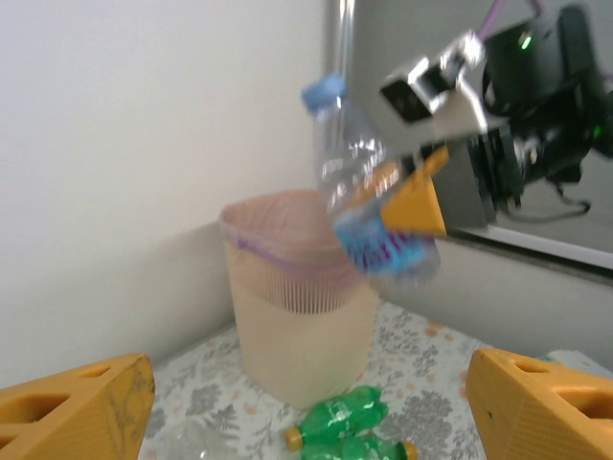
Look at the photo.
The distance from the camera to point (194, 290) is 794 millimetres.
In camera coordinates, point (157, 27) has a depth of 609 millimetres.
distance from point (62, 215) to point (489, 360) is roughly 636 millimetres
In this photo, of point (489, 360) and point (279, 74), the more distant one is point (279, 74).
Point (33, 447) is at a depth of 56 millimetres.
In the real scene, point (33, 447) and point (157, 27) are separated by 689 millimetres, point to point.
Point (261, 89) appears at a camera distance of 794 millimetres.
